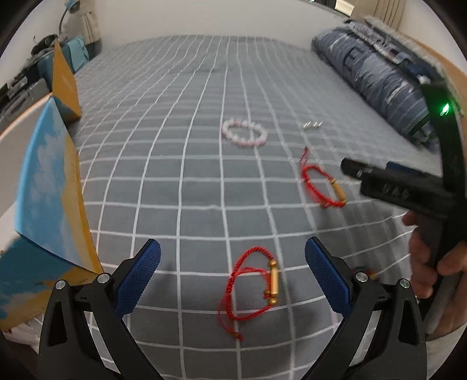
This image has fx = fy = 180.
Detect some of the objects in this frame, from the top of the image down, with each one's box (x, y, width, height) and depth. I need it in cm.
red braided bracelet: [299, 147, 47, 61], 21.2 cm
red braided bracelet: [217, 247, 61, 94], 14.1 cm

